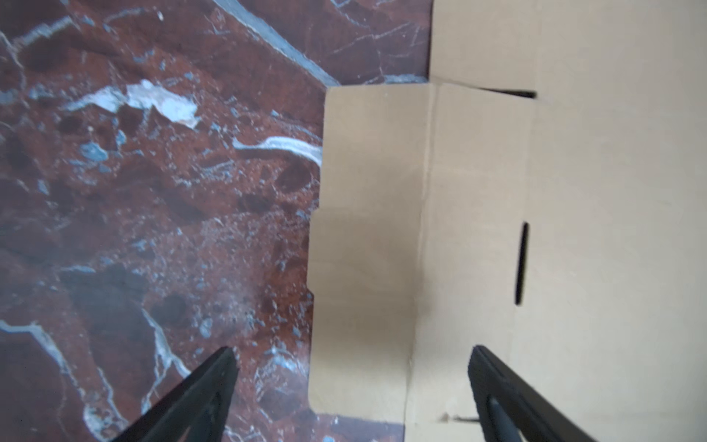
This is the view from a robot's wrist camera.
which way to nudge the arm for the cardboard box @ <453, 161>, left or right
A. left
B. right
Answer: B
Along the gripper's forward direction, how far do the fingertips have left to the cardboard box @ <453, 161>?
A. 6.2 centimeters
B. 10.8 centimeters
C. 18.8 centimeters
D. 32.8 centimeters
Answer: A
Give the vertical distance between the gripper's pointing direction and the cardboard box @ <453, 161> in the hand-mounted camera view.
A. up: 5.5 centimeters
B. down: 5.5 centimeters
Answer: A
